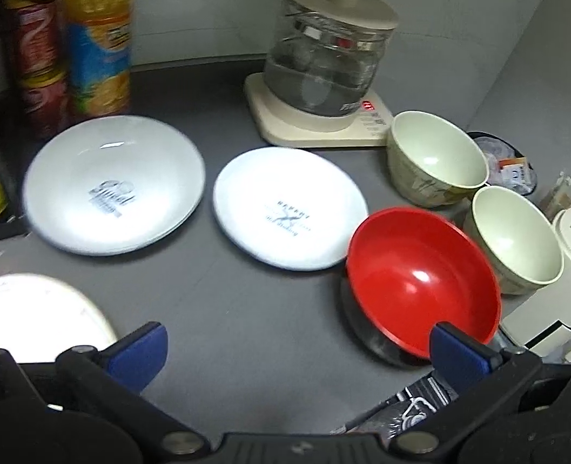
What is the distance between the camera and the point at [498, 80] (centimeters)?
96.1 cm
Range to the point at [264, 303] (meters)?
0.386 m
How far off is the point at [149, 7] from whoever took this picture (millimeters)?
443 mm
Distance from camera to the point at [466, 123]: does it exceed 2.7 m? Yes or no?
no
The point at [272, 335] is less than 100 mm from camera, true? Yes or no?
no
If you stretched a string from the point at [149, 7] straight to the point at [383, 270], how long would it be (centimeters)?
43.8 cm
